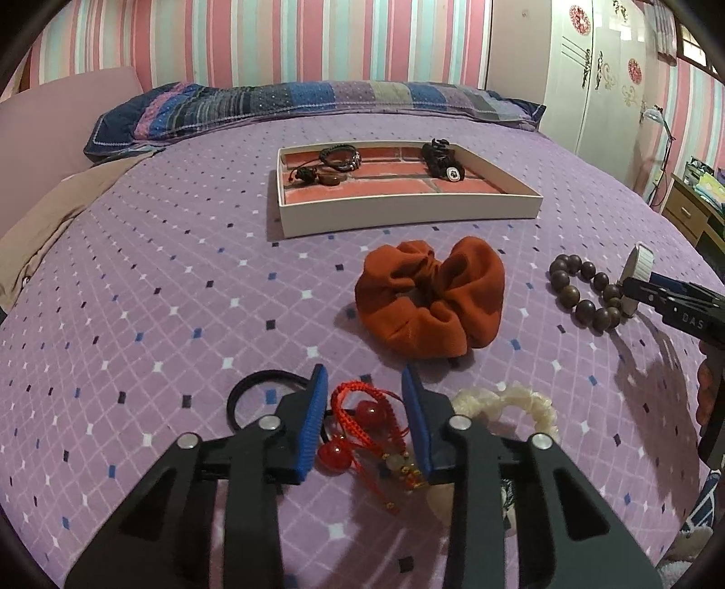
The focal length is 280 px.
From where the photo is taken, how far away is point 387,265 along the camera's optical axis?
155 millimetres

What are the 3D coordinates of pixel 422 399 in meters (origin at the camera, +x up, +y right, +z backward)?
(-0.034, 0.020, -0.087)

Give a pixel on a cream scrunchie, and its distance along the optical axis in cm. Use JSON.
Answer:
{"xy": [513, 399], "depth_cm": 11.4}

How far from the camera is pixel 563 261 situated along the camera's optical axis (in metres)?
0.220

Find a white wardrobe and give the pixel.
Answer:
(612, 90)

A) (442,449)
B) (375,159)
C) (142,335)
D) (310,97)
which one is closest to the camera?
(442,449)

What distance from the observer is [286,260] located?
0.230 metres

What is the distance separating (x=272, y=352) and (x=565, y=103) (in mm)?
1880

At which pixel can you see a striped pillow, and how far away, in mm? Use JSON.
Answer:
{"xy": [317, 99], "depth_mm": 862}

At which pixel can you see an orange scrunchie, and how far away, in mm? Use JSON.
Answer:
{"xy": [431, 294], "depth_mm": 167}

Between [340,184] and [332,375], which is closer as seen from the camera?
[332,375]

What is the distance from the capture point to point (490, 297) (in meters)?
0.138

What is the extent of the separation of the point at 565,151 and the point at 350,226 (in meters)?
1.269

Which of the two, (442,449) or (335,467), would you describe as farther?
(335,467)

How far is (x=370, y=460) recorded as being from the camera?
0.385 feet

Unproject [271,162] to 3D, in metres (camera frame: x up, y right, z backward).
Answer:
(0.247, -0.168, -0.451)

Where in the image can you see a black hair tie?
(253, 395)

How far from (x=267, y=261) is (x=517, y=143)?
37.31 inches

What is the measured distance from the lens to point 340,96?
34.54 inches

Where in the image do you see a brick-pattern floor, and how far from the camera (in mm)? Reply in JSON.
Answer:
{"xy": [387, 185], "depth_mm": 357}

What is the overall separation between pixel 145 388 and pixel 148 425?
0.090 feet

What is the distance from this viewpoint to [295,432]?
71 millimetres

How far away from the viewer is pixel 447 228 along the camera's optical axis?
0.281 meters
